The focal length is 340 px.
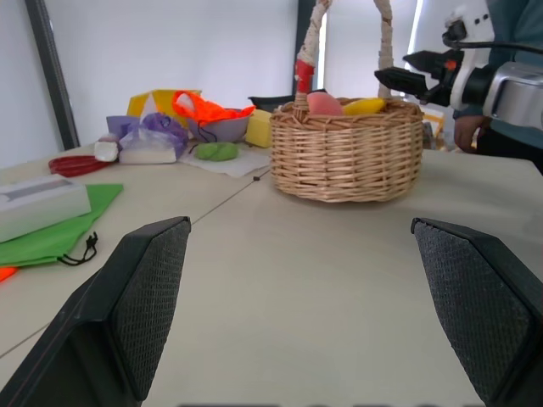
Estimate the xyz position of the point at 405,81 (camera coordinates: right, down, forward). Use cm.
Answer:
(17.2, -16.0, 42.8)

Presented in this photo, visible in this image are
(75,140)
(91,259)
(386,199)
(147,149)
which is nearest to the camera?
(91,259)

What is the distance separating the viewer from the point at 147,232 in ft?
0.26

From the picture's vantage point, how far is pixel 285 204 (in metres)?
0.41

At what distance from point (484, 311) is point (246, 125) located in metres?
0.64

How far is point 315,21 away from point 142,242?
1.135 ft

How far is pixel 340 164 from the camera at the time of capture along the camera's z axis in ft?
1.24

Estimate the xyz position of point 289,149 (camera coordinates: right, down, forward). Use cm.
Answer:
(2.2, -6.8, 40.2)

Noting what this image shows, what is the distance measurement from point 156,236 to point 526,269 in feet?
0.26

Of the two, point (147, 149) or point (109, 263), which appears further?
point (147, 149)

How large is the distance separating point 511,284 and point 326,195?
13.18 inches

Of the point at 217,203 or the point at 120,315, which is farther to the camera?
the point at 217,203

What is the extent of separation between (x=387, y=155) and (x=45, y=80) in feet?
2.72

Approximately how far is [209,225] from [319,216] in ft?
0.41

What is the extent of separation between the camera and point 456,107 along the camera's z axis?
386 millimetres

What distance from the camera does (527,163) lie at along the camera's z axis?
58.1cm

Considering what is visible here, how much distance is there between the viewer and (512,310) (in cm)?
6.2

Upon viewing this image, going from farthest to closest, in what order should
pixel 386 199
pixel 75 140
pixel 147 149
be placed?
pixel 75 140
pixel 147 149
pixel 386 199

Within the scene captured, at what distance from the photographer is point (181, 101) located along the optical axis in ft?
2.13

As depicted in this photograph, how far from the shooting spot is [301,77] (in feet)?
1.22

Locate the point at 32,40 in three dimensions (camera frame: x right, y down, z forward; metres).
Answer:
(-0.541, -0.379, 0.753)

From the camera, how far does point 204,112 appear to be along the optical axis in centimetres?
63.0

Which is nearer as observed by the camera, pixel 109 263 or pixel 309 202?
pixel 109 263
